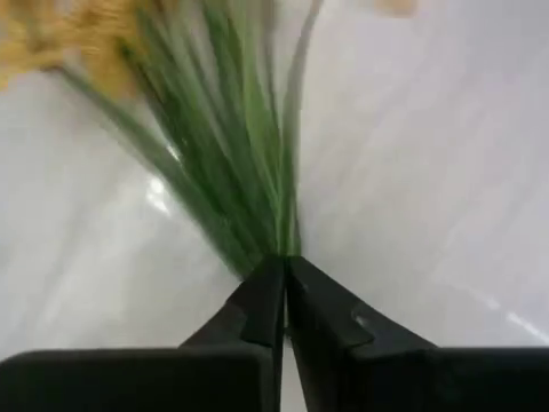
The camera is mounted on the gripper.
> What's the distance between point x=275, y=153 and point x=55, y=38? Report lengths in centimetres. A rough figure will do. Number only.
10
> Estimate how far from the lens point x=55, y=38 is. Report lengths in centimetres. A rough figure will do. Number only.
14
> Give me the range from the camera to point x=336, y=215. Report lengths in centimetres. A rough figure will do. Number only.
16
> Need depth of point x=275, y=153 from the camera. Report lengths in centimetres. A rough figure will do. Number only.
15
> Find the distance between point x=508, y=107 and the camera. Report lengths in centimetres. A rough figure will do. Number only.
17
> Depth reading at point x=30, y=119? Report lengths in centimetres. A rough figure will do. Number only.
14
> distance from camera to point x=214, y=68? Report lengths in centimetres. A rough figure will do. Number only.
15
